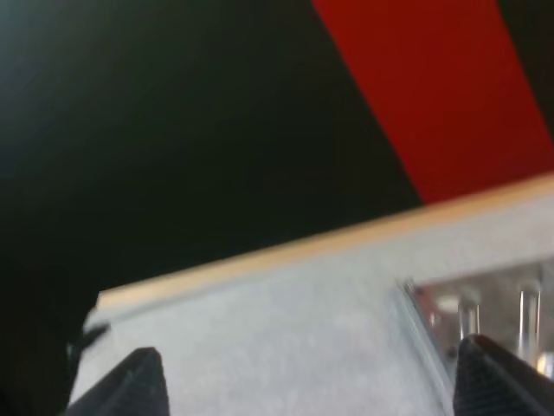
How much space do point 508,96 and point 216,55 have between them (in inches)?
23.28

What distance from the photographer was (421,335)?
52.4cm

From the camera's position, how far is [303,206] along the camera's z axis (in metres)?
1.132

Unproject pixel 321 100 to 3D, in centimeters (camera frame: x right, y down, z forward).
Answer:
(6.5, -22.8, 102.4)

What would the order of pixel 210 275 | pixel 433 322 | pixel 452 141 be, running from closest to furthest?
pixel 433 322
pixel 210 275
pixel 452 141

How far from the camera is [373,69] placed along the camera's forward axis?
3.313 ft

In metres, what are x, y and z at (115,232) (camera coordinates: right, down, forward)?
(-0.358, 0.031, 1.099)

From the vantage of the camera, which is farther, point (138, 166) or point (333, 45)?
point (138, 166)

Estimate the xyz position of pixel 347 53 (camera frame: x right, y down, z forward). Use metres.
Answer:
(0.111, -0.306, 0.987)

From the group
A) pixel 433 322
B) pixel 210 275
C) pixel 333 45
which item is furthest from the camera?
pixel 333 45

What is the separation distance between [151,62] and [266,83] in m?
0.208

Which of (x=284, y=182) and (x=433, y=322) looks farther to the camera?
(x=284, y=182)

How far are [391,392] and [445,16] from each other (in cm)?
72.9

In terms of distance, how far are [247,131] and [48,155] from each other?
37.7cm

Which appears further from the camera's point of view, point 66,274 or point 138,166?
point 66,274

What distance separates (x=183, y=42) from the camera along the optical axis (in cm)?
93.6

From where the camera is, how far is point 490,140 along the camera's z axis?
112.3 centimetres

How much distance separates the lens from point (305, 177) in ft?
3.606

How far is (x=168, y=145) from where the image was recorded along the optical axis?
102.5 cm

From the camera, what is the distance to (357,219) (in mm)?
1165

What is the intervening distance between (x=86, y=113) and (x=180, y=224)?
283 millimetres

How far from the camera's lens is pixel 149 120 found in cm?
99.8

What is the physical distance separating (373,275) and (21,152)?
711 mm
